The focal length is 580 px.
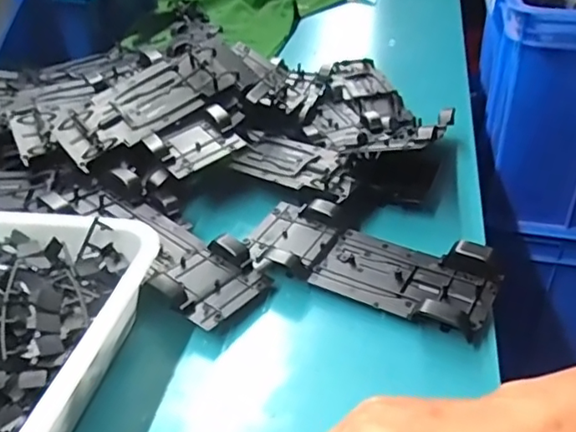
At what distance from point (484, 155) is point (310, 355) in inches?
19.42

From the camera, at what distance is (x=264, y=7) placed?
3.324ft

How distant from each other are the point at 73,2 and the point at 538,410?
772mm

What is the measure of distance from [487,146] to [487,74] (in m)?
0.21

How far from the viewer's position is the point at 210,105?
54.3cm

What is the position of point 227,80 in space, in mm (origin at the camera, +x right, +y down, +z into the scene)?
(-58, -130, 560)

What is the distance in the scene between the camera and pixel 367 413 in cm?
26.2

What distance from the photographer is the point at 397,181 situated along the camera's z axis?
0.49m

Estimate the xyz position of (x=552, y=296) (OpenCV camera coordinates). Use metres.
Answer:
(0.364, 0.111, 0.783)

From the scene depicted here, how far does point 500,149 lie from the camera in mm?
762

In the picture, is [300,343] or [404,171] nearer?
[300,343]

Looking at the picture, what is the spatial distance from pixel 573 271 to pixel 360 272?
459 mm

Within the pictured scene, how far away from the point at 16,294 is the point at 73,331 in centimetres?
4.1

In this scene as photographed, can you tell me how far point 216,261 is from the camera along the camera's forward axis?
44.9 centimetres

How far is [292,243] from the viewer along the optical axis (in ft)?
1.53

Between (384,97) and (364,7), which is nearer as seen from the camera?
(384,97)

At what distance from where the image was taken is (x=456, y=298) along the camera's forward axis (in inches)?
15.80

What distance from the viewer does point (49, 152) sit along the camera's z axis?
21.20 inches

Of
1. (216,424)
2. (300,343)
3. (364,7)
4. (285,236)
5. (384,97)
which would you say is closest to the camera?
(216,424)

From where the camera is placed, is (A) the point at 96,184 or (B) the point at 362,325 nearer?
(B) the point at 362,325

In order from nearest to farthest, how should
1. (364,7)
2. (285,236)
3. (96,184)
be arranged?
(285,236)
(96,184)
(364,7)

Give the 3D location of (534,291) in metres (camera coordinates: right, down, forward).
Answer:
(0.340, 0.104, 0.784)

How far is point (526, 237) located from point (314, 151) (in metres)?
0.36
